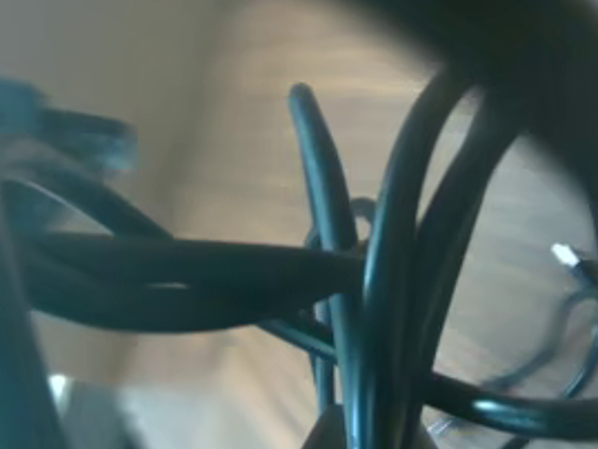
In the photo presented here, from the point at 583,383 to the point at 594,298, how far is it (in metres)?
0.04

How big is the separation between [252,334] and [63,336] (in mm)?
431

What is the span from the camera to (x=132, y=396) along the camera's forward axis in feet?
3.07

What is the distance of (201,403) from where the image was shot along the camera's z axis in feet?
2.32

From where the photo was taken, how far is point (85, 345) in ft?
3.22

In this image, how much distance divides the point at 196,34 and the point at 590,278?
72.3 cm

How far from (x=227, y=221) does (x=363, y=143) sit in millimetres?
261

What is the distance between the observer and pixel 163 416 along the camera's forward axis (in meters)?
0.81

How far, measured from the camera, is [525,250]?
13.41 inches

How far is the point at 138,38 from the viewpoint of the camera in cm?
89.8

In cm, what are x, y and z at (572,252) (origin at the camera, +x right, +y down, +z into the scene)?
(12.3, 1.3, 31.3)

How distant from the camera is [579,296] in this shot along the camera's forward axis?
0.30 meters

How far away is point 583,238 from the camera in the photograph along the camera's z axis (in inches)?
12.12

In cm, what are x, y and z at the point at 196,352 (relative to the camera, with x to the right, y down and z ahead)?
(-9.9, 12.7, 75.2)

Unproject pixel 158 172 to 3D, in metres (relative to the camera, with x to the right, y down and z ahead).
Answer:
(-0.174, -0.068, 0.941)

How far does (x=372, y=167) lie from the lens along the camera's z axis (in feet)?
1.62
